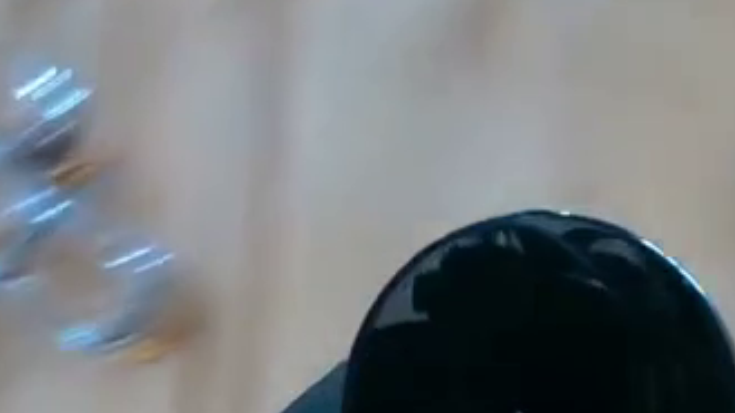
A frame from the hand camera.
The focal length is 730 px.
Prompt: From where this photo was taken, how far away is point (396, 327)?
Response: 79 mm

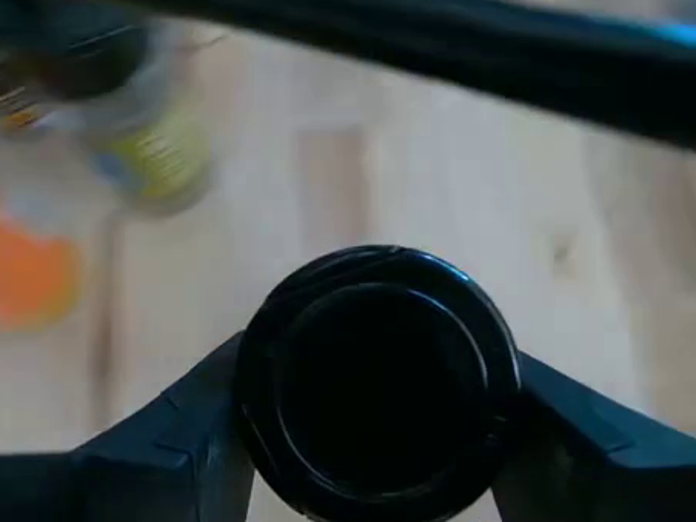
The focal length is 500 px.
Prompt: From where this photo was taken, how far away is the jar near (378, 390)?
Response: 80 mm

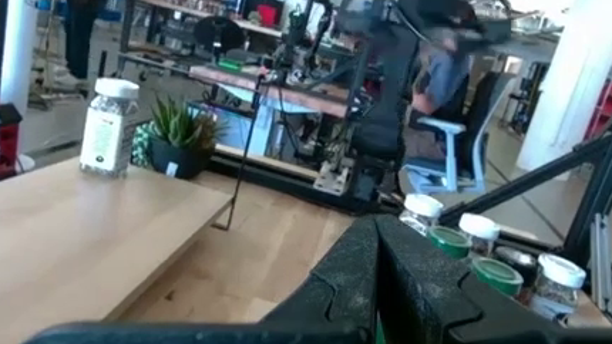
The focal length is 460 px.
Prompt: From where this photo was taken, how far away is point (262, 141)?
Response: 2485 mm

